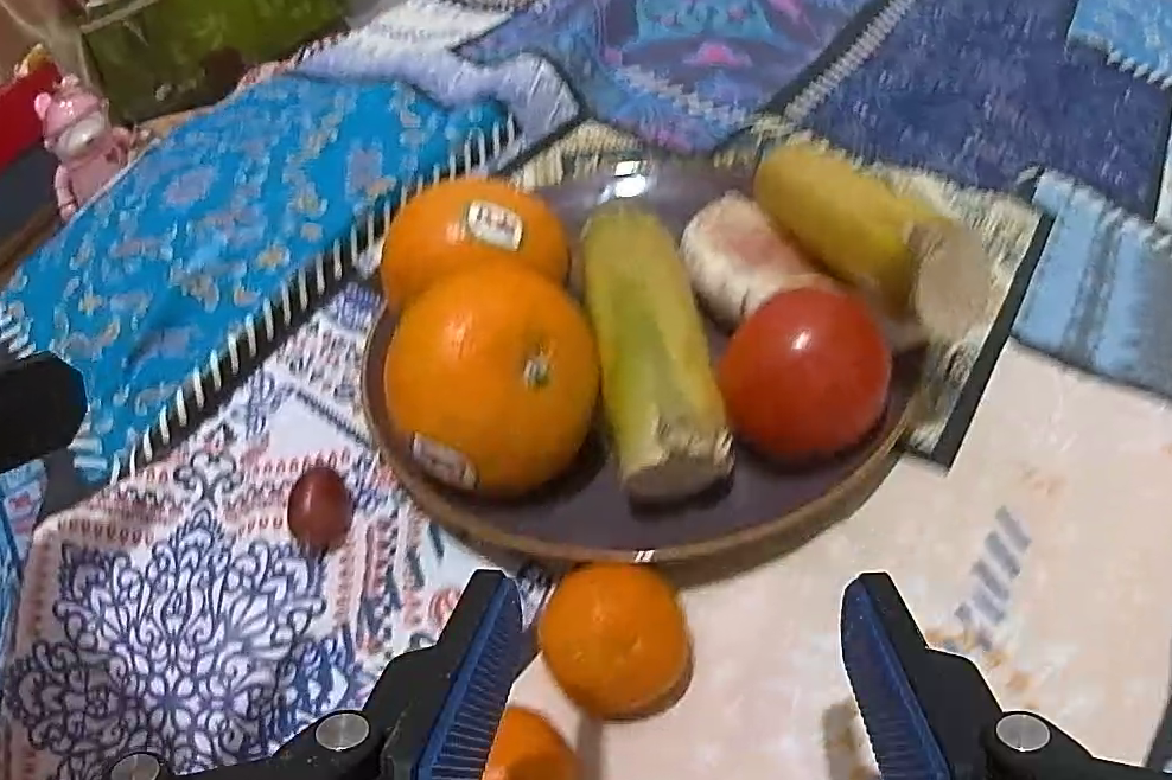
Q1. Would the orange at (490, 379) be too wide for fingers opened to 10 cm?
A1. Nope.

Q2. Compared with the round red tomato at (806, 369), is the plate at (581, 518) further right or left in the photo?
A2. Left.

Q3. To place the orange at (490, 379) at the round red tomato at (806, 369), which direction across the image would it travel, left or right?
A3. Right.

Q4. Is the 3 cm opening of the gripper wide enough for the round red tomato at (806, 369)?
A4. Nope.

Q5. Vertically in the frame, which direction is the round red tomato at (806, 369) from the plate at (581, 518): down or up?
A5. Up.

